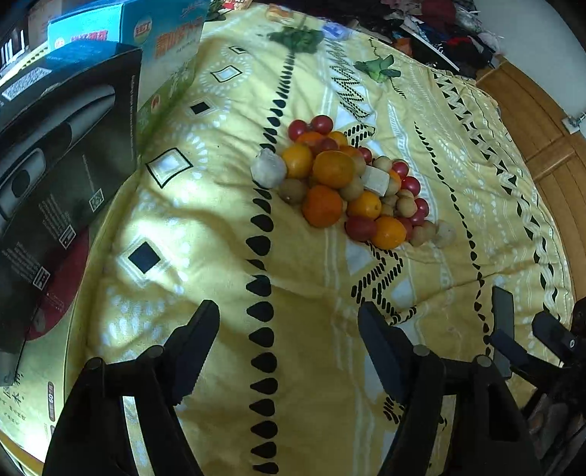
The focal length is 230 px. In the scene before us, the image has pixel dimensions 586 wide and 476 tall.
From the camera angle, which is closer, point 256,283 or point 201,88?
point 256,283

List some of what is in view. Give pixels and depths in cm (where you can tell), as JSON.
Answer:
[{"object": "white block", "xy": [375, 180], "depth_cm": 23.2}, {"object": "yellow patterned cloth", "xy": [215, 226], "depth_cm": 16.4}, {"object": "blue box", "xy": [139, 32]}, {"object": "pale garlic-like bulb", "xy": [268, 168], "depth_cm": 20.7}, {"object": "black box", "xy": [51, 173]}]

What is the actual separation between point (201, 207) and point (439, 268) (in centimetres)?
27.2

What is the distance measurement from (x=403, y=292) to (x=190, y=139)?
25.9 cm

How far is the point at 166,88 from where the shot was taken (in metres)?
0.176

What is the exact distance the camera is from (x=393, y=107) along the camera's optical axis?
1.373 feet

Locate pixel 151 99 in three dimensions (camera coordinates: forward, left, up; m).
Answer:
(0.156, 0.127, 0.127)

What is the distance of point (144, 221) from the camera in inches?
5.75

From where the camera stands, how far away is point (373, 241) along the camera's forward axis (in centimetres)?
23.0

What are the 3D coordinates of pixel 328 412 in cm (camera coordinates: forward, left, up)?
(13.4, -2.6, -12.6)

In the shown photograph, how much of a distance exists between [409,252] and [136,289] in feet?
0.888

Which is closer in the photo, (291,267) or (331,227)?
(291,267)

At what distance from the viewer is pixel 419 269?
0.239 meters

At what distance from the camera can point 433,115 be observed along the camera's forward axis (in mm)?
540

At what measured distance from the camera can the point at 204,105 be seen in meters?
0.224

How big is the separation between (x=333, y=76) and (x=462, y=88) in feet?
2.361

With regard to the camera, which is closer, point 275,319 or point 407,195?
point 275,319

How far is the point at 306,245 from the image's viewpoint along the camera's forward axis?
0.197 metres
